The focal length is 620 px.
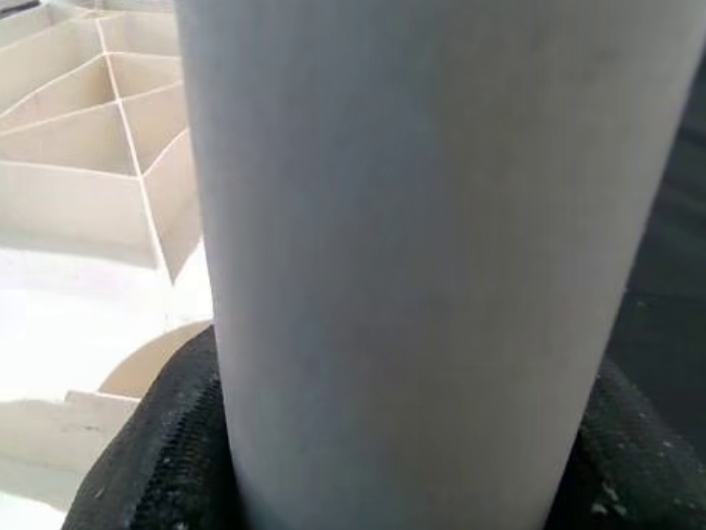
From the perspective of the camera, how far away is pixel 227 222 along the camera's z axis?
52 mm

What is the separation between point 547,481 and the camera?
0.197 feet

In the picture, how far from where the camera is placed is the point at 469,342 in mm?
49

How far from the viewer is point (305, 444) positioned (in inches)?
2.13

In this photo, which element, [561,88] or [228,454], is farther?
[228,454]

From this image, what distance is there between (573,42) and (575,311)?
0.021 m

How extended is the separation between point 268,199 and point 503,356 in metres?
0.022

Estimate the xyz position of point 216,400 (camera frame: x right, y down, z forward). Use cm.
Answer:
(-1.5, 1.5, 6.7)

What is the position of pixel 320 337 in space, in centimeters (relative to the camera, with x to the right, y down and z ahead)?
(-0.3, 0.6, 5.0)

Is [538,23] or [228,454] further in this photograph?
[228,454]

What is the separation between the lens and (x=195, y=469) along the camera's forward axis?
6.1cm

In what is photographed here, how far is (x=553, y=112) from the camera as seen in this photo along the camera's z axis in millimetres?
43

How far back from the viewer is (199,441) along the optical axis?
0.205 feet

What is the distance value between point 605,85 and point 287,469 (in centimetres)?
4.1

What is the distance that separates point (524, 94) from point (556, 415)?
1.11 inches

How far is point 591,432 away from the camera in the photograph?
64mm

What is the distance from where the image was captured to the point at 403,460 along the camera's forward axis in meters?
0.053

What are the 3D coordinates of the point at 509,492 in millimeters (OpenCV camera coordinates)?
(14, 21, 57)
